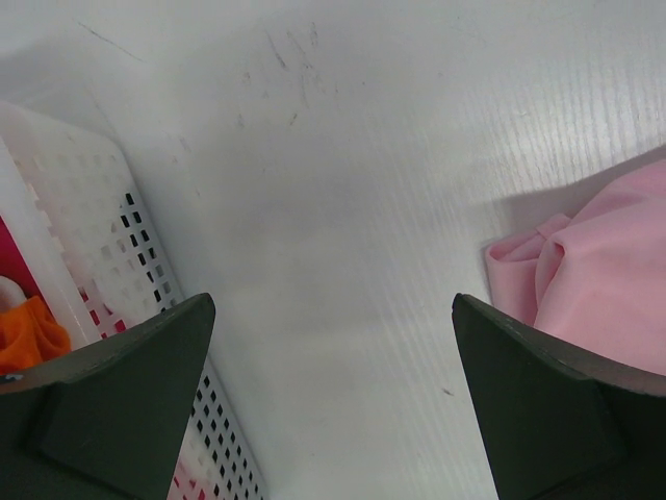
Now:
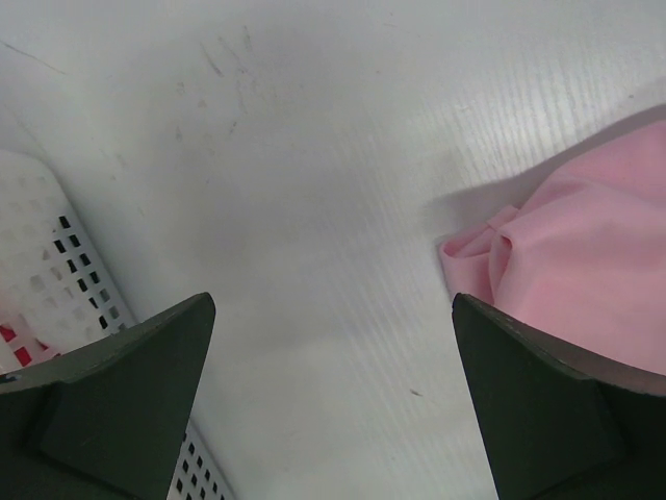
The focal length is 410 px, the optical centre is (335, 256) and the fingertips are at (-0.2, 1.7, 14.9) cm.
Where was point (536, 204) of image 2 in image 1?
[590, 214]
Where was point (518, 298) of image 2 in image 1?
[564, 306]
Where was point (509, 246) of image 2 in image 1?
[561, 253]
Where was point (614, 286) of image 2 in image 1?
[665, 304]
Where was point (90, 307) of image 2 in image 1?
[147, 281]
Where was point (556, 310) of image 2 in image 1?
[599, 323]
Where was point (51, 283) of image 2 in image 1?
[117, 255]
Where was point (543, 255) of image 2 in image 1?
[594, 265]
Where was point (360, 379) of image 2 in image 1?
[393, 373]
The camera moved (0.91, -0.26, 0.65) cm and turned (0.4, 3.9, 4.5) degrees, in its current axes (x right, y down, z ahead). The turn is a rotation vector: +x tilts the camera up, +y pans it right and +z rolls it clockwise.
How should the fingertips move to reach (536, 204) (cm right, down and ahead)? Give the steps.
In image 1: (590, 214)
Lens distortion: small
Without the rotation = (590, 214) rotated by (-0.4, -3.9, -4.5) degrees = (549, 200)
Shift in x = 549 - 536 = 13 px
Pixels from centre = 549 - 335 = 214 px
Depth = (focal length * move right - pixels from centre * move ahead) / shift = (410 * 0.91 - 214 * 0.65) / 13 = (373.1 - 139.1) / 13 = 234 / 13 = 18.0 cm
Right of the camera = (x - centre x) * depth / focal length = (536 - 335) * 18.0 / 410 = 8.8 cm
Down from the camera = (y - centre y) * depth / focal length = (204 - 256) * 18.0 / 410 = -2.3 cm
From the fingertips = (right, down, depth) - fingertips = (8.8, -2.3, 18.0) - (-0.2, 1.7, 14.9) = (9.0, -4.0, 3.1) cm
Between the fingers? no
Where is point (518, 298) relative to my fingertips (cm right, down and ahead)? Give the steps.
In image 1: (564, 306)
Lens distortion: small
Without the rotation = (564, 306) rotated by (-0.4, -3.9, -4.5) degrees = (532, 291)
Shift in x = 532 - 518 = 14 px
Pixels from centre = 532 - 335 = 197 px
Depth = (focal length * move right - pixels from centre * move ahead) / shift = (410 * 0.91 - 197 * 0.65) / 14 = (373.1 - 128.05) / 14 = 245.05 / 14 = 17.5 cm
Right of the camera = (x - centre x) * depth / focal length = (518 - 335) * 17.5 / 410 = 7.8 cm
Down from the camera = (y - centre y) * depth / focal length = (298 - 256) * 17.5 / 410 = 1.8 cm
From the fingertips = (right, down, depth) - fingertips = (7.8, 1.8, 17.5) - (-0.2, 1.7, 14.9) = (8.0, 0.1, 2.6) cm
Between the fingers? no
